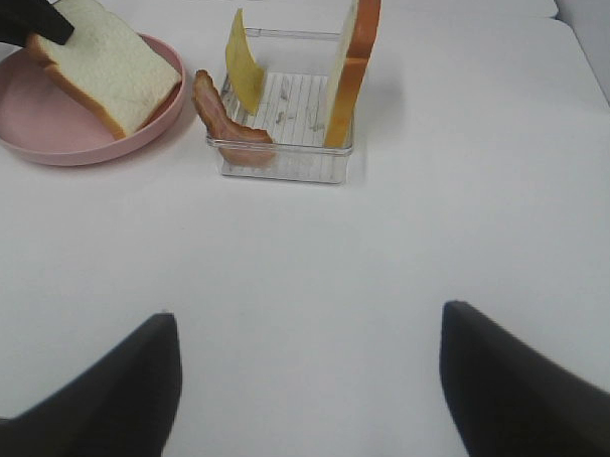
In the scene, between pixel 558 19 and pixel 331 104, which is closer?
pixel 331 104

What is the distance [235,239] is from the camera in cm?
43.1

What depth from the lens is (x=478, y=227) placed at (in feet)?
1.442

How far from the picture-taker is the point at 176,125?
0.522 m

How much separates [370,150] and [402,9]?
0.276 meters

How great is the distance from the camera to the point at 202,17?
65.0 cm

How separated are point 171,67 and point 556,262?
1.362 feet

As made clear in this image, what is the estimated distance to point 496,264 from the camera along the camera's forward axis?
0.416 metres

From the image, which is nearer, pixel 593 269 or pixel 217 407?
pixel 217 407

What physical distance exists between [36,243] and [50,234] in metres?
0.013

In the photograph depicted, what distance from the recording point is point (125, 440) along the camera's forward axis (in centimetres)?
8.7

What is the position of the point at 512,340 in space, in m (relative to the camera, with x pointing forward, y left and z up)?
(0.099, -0.040, -0.022)

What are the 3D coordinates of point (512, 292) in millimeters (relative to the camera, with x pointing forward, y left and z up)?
(400, -163, -50)

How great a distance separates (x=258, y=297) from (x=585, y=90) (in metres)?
0.434

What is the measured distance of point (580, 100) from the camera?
546mm

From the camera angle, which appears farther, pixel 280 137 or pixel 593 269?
pixel 280 137

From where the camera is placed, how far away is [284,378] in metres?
0.357

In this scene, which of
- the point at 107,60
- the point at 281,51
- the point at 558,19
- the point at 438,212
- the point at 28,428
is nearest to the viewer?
the point at 28,428

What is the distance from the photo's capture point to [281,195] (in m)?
0.462

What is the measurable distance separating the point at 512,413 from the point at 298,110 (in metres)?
0.479

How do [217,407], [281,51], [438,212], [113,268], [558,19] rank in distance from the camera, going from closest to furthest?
[217,407] < [113,268] < [438,212] < [281,51] < [558,19]

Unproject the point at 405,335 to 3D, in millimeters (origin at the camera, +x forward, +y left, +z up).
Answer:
(377, -74, -79)

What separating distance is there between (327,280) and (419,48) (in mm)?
350
